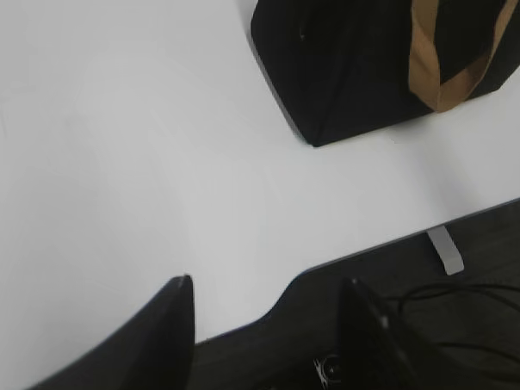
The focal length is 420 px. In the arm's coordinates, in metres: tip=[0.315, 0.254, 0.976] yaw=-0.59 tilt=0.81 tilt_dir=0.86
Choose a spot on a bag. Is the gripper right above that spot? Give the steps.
Bag: at (353, 66)
Where the gripper would land: (209, 386)
Offset right in the image ≈ 0.085 m
Offset up in the image ≈ 0.215 m
Image right, in the arm's axes = (cos(yaw), sin(yaw)) = (cos(-0.59), sin(-0.59)) = (0.831, -0.556)
Image up, in the arm's axes = (-sin(yaw), cos(yaw)) = (0.556, 0.831)
Move = offset right × image right + offset up × image up = 0.085 × (0.831, -0.556) + 0.215 × (0.556, 0.831) = (0.190, 0.131) m
Target = tip + move = (0.315, 0.254) + (0.190, 0.131) = (0.505, 0.385) m
Length of the move = √(0.190² + 0.131²) = 0.231 m
Lined up (within 0.02 m)? 0.231 ≥ 0.02, so no
